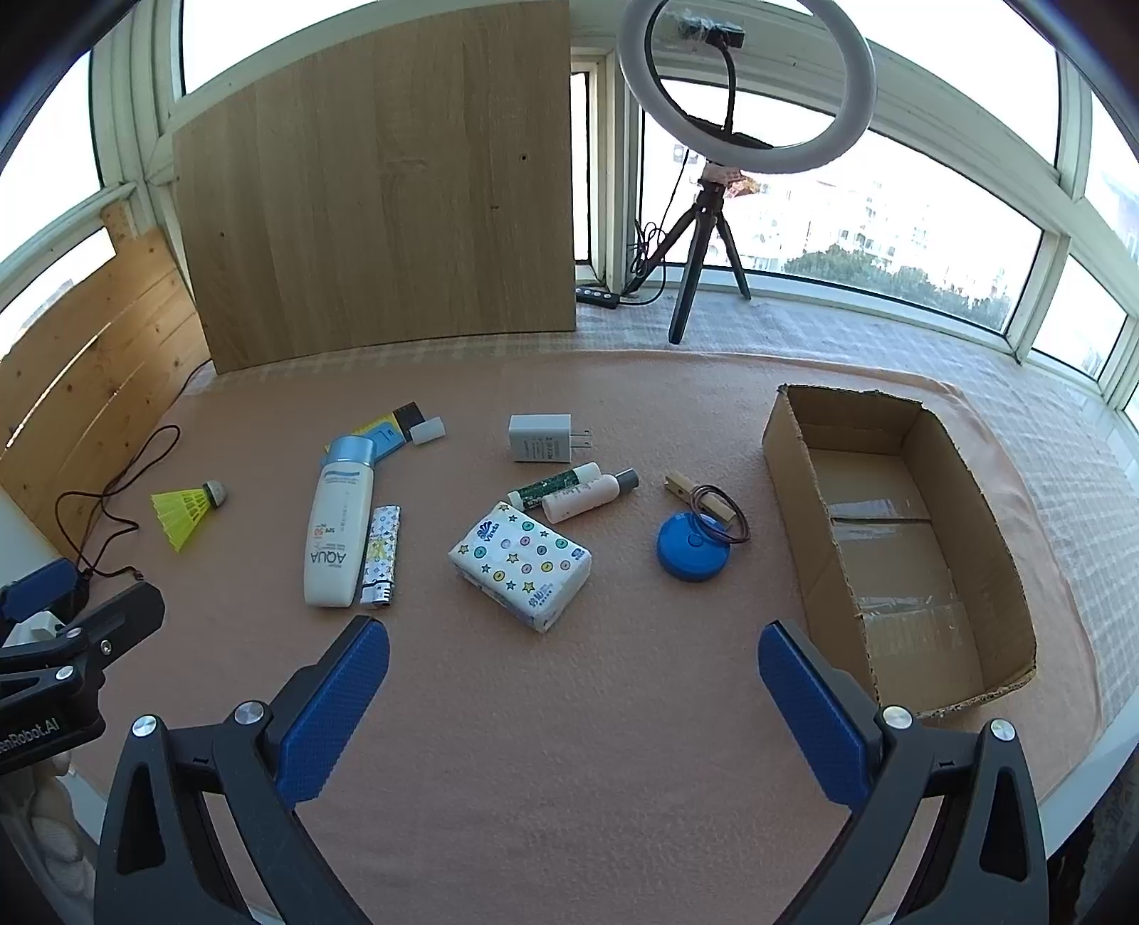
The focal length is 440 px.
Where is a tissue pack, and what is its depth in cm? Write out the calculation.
Location: (521, 563)
Edges: (473, 526), (573, 598)
Size in pixels = √((573 − 473)² + (598 − 526)²) = 123 px
Real size ≈ 7.8 cm
Depth = focal length × real size / size in pixels = 440 × 7.8 / 123 = 27.9 cm
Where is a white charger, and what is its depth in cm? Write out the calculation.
Location: (542, 438)
Edges: (550, 414), (550, 462)
Size in pixels = 462 − 414 = 48 px
Real size ≈ 3.8 cm
Depth = focal length × real size / size in pixels = 440 × 3.8 / 48 = 34.8 cm
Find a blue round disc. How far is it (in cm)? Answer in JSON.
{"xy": [693, 546], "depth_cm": 28.2}
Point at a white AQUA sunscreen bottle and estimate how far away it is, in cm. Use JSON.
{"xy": [338, 524], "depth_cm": 28.5}
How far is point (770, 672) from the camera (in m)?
0.094
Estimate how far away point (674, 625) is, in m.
0.261
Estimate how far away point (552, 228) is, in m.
0.407
